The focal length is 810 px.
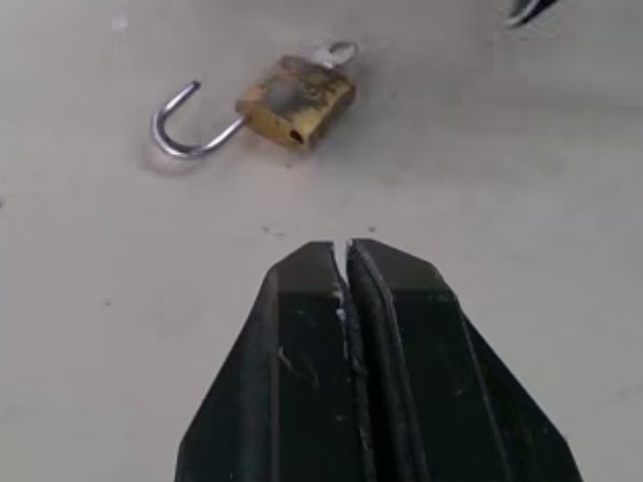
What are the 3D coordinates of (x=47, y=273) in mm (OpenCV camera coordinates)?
(-64, 8, 184)

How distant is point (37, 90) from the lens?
215 mm

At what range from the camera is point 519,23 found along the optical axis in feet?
0.72

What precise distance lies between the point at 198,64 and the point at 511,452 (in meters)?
0.18

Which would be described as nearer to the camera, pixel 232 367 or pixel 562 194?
pixel 232 367

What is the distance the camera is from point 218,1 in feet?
0.79

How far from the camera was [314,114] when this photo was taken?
20.9 cm

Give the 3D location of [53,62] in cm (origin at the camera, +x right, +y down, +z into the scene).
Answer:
(-7.6, -5.1, 22.1)

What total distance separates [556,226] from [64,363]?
122mm

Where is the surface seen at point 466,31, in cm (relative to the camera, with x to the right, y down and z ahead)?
(4.3, -6.3, 24.0)

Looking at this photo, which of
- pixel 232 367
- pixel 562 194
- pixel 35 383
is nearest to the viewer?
pixel 232 367

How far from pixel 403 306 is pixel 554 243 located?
135 mm

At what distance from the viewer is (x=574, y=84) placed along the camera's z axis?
23.1cm

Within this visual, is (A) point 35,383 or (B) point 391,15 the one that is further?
(B) point 391,15

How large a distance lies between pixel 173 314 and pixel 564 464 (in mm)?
127

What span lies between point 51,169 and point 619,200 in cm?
14.5

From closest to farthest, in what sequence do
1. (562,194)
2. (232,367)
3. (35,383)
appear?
1. (232,367)
2. (35,383)
3. (562,194)

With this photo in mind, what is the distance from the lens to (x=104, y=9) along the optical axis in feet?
0.77

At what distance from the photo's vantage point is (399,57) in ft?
0.76

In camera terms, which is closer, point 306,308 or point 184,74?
point 306,308

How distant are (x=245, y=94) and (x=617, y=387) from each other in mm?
115

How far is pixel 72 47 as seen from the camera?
224 mm

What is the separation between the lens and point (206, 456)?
0.07m
